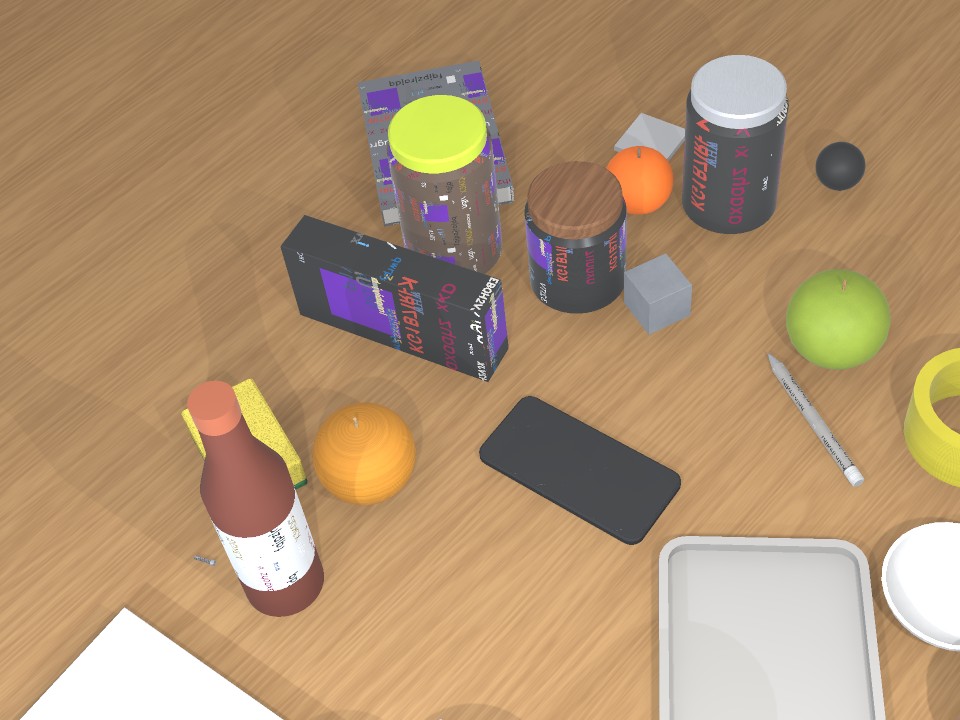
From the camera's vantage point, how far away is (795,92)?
1.30 metres

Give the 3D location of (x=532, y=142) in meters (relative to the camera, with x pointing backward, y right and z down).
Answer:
(-1.293, 0.049, -0.204)

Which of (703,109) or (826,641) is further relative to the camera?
(703,109)

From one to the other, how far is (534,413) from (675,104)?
15.14 inches

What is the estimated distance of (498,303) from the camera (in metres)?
1.09

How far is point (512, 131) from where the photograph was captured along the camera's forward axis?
130.4 centimetres

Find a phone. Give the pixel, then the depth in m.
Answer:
(581, 469), 1.058 m

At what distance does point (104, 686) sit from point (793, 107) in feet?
2.62

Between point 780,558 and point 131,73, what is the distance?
2.705 ft

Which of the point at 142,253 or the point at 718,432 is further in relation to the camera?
the point at 142,253

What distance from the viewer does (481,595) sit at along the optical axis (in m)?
1.01

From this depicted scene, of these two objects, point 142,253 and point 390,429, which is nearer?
point 390,429

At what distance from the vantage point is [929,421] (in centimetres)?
101.1

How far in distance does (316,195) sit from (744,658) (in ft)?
1.92

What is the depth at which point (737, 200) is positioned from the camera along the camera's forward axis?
1.16 meters

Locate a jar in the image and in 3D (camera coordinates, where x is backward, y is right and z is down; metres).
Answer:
(734, 143), at (-1.110, 0.205, -0.175)

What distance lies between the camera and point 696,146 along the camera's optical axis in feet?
3.73

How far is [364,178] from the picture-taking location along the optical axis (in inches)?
50.48

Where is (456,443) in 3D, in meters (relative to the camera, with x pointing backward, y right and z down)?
(-1.092, -0.019, 0.066)
